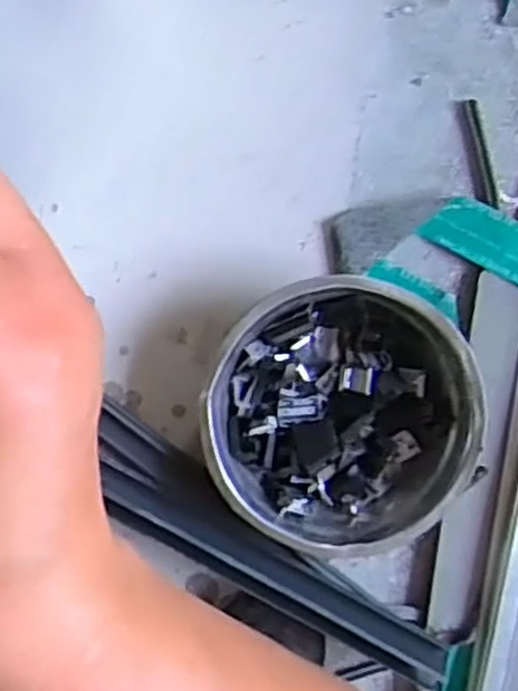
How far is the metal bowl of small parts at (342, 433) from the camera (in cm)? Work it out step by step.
Edges: (199, 415), (484, 415)
Actual size ≈ 19.6 cm
Apparent size = 484 - 199 = 285 px
Focal length ≈ 820 px
Depth = focal length · actual size / apparent size = 820 · 19.6 / 285 = 56.4 cm
